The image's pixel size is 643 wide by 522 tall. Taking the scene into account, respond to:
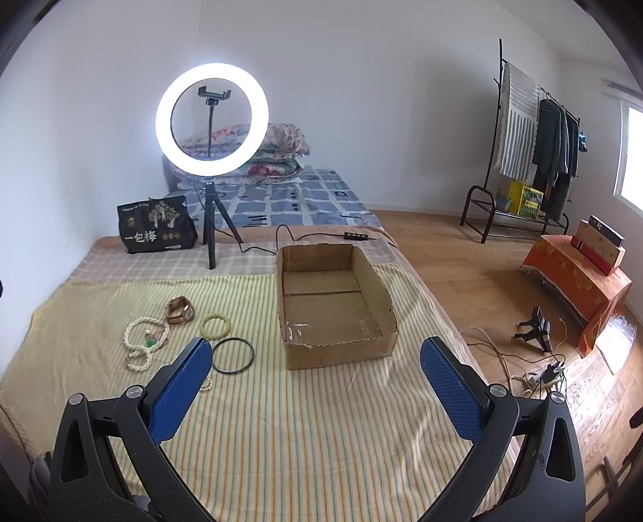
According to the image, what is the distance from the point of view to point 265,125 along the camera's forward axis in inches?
17.22

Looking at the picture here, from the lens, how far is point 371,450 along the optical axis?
23.5 cm

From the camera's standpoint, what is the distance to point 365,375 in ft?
1.090

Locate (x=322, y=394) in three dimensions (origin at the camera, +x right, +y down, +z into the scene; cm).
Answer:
(0.8, 17.3, 30.5)

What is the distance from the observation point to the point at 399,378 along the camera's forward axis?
330mm

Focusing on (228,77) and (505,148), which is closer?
(228,77)

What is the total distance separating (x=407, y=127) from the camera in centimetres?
155.9

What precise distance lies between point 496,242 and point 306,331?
1882 millimetres

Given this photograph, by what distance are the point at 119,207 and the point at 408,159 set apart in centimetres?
186.1

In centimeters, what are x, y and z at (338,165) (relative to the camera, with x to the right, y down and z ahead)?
(16.3, -74.9, 170.5)

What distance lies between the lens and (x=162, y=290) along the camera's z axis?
1.502 feet

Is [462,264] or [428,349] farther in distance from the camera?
[462,264]

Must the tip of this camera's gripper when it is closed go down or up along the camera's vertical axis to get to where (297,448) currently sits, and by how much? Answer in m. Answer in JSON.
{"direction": "down", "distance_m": 0.181}

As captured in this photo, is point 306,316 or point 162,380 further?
point 306,316

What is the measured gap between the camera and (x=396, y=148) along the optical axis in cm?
165.0

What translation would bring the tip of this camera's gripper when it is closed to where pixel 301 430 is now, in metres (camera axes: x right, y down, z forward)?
(-0.019, 0.166, 0.129)

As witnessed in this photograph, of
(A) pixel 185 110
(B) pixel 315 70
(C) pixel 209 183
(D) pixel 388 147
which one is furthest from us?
(D) pixel 388 147

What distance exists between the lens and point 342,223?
832 millimetres

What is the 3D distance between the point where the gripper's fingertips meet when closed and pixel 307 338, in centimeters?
26.1

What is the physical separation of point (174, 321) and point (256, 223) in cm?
49.1

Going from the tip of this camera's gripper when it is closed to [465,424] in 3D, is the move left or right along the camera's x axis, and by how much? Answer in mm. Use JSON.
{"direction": "right", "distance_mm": 50}

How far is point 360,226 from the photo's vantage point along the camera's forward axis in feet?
2.604

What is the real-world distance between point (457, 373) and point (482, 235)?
6.439 feet

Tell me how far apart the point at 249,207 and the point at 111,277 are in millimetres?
600

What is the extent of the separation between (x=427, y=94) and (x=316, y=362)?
6.521ft

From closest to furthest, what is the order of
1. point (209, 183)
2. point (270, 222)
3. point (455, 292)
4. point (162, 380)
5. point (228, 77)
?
point (162, 380), point (228, 77), point (209, 183), point (270, 222), point (455, 292)

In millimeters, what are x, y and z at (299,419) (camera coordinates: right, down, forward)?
(-21, 193, 271)
